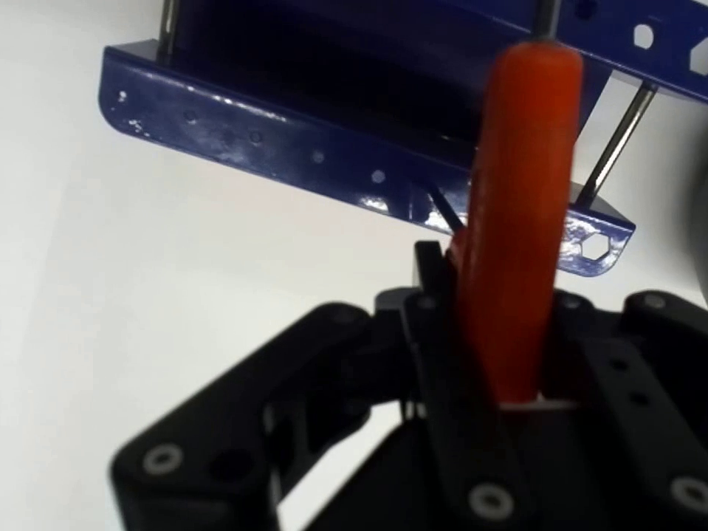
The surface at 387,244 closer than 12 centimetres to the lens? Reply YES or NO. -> NO.
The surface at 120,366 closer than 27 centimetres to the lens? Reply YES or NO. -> NO.
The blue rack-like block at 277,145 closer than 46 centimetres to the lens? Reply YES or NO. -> YES.
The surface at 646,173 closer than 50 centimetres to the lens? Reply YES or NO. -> YES.
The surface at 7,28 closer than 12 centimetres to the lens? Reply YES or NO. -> NO.
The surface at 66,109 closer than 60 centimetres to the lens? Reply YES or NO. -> YES.
